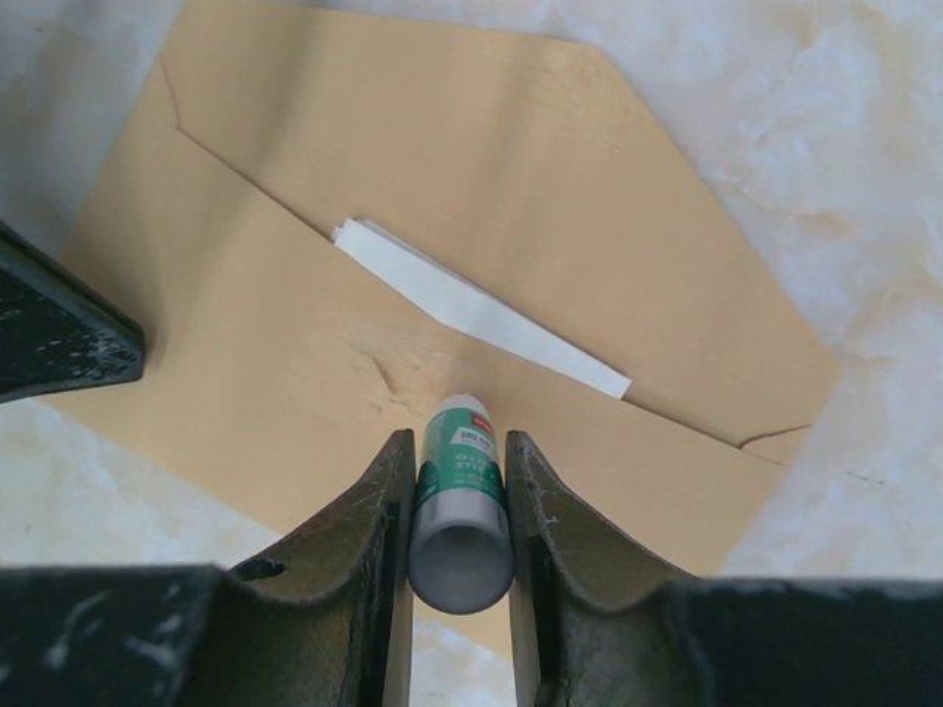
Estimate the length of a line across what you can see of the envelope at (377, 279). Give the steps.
Actual size ≈ 22.3 cm
Edges: (71, 241), (814, 335)
Size in the image = √((814 - 71)² + (335 - 241)²) = 749 px
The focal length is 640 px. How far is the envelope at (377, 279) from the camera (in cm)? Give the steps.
Depth = focal length · actual size / size in the image = 640 · 22.3 / 749 = 19.1 cm
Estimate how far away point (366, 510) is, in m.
0.095
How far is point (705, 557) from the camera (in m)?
0.195
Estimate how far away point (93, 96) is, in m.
0.184
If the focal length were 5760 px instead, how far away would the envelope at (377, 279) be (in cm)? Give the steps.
Depth = focal length · actual size / size in the image = 5760 · 22.3 / 749 = 171.5 cm
